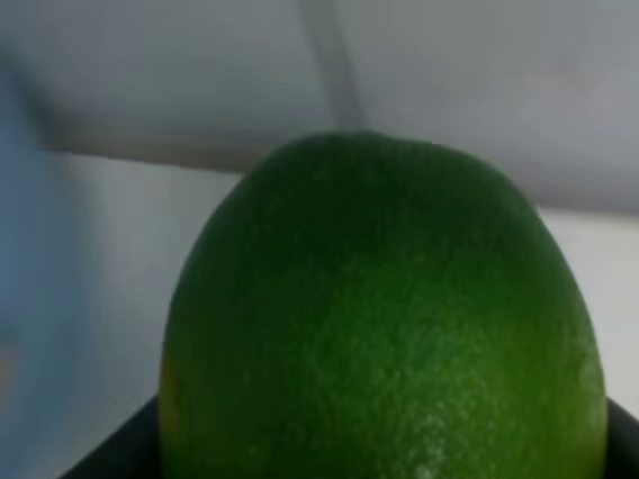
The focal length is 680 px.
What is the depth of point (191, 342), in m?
0.083
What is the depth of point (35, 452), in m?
0.233
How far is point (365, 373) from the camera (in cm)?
7.3
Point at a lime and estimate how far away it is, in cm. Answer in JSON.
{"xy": [383, 350], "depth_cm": 7.4}
